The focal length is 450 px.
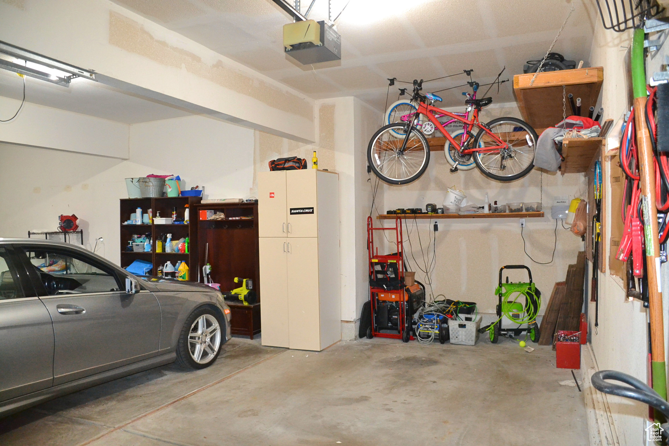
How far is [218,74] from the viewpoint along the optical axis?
3.94 m

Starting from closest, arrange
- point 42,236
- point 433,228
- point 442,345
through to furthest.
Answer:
point 442,345
point 433,228
point 42,236

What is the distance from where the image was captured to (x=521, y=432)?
3033 millimetres

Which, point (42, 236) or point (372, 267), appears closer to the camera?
point (372, 267)

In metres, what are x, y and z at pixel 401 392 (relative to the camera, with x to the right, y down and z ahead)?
(0.56, 1.41, 3.77)

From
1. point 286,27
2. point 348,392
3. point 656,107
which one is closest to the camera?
point 656,107

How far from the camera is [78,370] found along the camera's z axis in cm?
321

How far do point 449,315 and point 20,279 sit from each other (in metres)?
4.38

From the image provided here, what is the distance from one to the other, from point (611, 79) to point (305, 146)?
12.0 ft

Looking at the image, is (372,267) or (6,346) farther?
(372,267)

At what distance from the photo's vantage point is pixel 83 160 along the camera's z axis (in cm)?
711

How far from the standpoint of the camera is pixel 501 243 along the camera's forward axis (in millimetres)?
5859

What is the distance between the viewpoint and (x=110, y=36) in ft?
9.78

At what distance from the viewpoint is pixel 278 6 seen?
2.97m

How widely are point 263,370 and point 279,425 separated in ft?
4.04

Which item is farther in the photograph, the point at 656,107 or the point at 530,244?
the point at 530,244

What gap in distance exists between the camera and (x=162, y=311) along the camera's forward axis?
12.8 feet

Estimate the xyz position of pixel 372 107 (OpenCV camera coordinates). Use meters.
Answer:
(0.50, -1.52, 5.96)

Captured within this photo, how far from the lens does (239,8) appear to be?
10.1ft

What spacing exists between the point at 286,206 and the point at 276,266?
0.70 metres

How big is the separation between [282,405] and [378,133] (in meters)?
2.71

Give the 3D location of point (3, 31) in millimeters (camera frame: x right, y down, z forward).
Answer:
(-1817, -1050, 2492)

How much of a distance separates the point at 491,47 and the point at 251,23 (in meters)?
2.04
